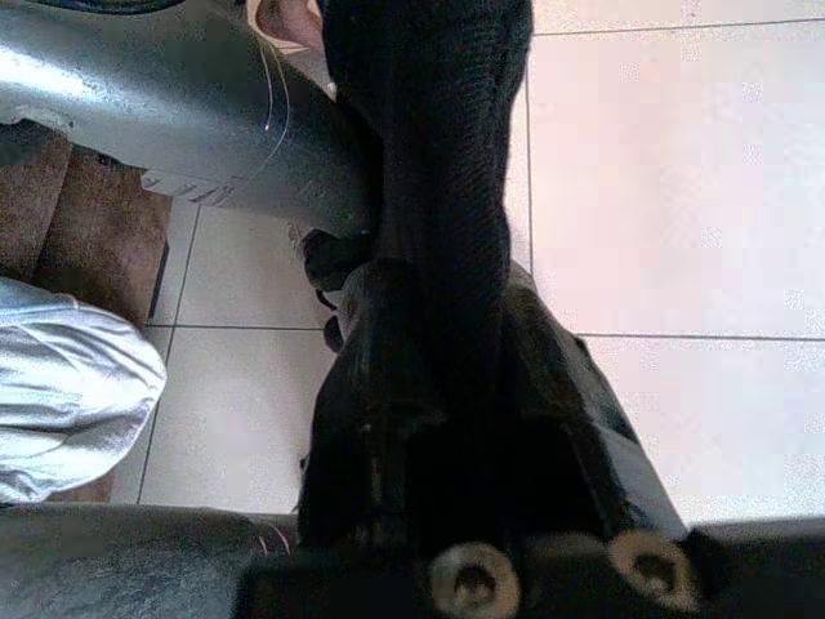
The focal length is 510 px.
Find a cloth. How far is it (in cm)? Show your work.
Location: (81, 374)
Edges: (83, 303), (83, 482)
Span in pixels = 482 - 303 = 179 px
Physical span ≈ 21.8 cm
Distance from the camera = focal length · physical span / span in pixels = 510 · 21.8 / 179 = 62.1 cm
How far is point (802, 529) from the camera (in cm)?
5.3
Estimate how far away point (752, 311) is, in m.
0.693
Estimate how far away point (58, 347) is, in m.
0.593
